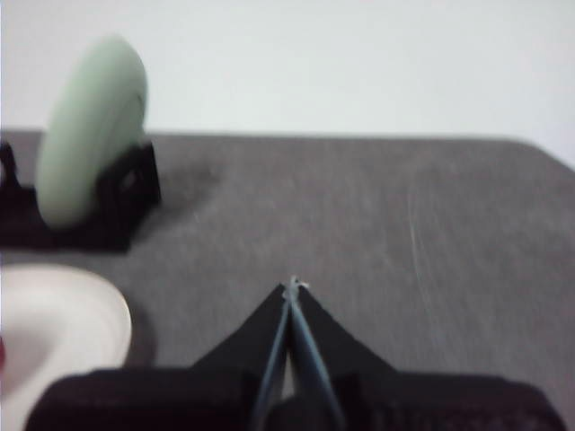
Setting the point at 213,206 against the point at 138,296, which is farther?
the point at 213,206

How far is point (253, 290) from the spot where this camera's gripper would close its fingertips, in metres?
0.226

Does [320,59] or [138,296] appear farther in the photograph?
[320,59]

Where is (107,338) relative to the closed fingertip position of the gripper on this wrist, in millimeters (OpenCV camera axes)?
(-132, 62, 154)

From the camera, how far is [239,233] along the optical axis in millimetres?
439

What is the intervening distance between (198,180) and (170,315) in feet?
0.883

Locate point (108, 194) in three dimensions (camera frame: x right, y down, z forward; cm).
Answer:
(-16.9, -1.8, 36.9)

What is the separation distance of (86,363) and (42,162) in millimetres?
156

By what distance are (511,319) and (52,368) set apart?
0.341m

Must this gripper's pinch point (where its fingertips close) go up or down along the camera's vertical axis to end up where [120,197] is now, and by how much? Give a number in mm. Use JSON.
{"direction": "up", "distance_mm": 42}

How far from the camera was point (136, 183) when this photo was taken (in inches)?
16.90

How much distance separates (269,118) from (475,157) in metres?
0.357

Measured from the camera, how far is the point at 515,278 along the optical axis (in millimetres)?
371

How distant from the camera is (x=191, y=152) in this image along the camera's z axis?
66.6cm

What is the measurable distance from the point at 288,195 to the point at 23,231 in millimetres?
290

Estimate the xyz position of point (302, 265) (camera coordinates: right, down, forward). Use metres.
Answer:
(0.007, 0.049, 0.387)

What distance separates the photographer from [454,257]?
0.400 meters

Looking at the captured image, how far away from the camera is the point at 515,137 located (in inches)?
28.99

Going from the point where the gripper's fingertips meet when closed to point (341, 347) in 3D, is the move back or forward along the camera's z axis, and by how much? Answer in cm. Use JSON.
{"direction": "back", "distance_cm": 4.5}

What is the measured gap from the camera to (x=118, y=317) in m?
0.294

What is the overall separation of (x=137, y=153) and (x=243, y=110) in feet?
1.100

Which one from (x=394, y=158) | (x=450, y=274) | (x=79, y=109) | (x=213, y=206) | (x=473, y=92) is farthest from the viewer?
(x=473, y=92)

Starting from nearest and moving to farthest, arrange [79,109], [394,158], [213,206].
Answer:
1. [79,109]
2. [213,206]
3. [394,158]

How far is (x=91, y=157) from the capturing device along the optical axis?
0.346 meters

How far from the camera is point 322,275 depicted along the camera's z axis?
37.4 centimetres

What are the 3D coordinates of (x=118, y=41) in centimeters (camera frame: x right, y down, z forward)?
(-15.8, -15.4, 36.4)

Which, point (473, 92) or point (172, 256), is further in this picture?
point (473, 92)
